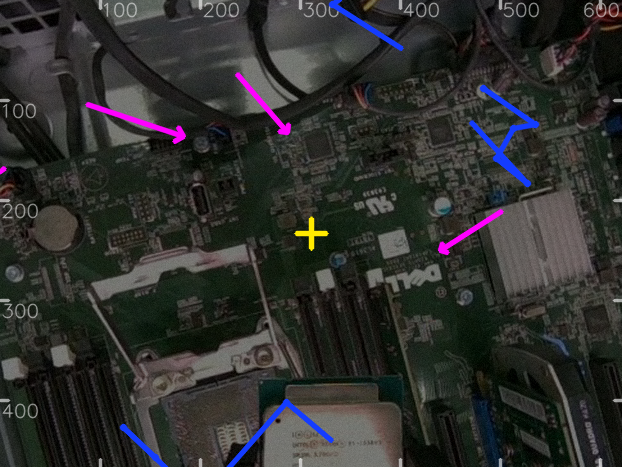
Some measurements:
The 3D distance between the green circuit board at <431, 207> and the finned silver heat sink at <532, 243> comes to 49 mm.
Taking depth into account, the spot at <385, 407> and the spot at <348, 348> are 80 mm apart.
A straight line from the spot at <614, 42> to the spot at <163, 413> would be 269 mm long.
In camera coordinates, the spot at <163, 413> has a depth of 222 mm.
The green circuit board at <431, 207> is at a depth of 239 mm.
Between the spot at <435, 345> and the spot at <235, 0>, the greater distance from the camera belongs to the spot at <435, 345>.
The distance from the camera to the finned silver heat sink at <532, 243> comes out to 236 mm.
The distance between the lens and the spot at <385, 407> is 149 mm.
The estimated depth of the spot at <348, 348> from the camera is 229 mm.
